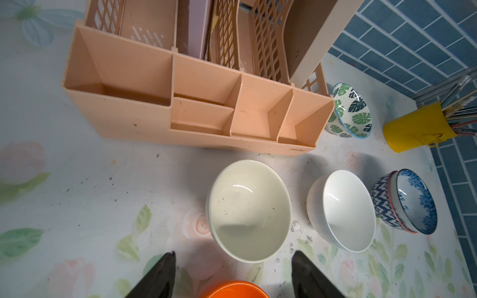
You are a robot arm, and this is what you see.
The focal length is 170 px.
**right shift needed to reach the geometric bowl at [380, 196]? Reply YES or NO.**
YES

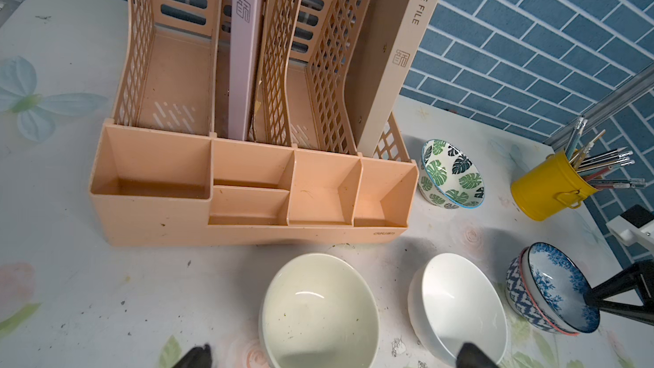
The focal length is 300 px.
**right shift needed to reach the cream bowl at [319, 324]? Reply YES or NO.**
NO

